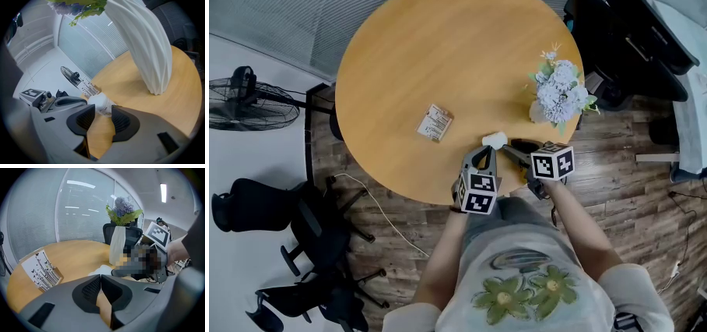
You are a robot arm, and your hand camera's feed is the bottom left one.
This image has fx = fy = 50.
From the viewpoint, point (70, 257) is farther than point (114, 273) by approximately 19.2cm.
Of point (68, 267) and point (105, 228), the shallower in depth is point (68, 267).
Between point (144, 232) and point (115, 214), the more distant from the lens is point (144, 232).
